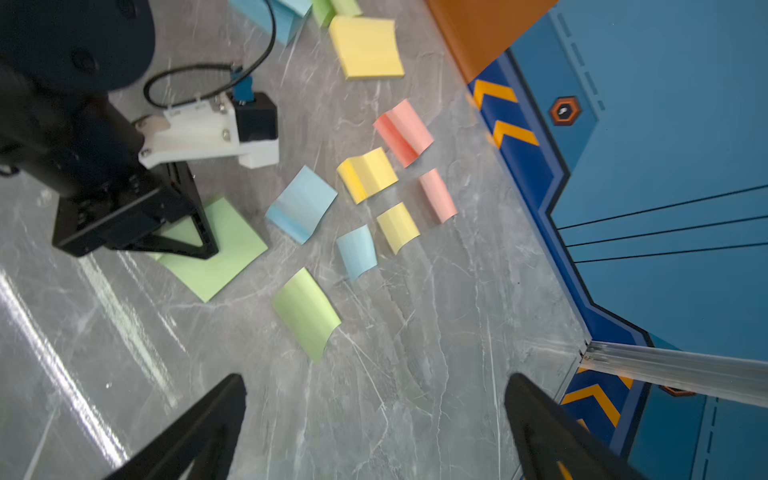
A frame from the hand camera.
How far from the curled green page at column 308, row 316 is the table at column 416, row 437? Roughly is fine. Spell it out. eight inches
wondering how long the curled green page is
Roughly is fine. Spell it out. three inches
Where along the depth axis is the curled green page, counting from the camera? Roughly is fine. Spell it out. twelve inches
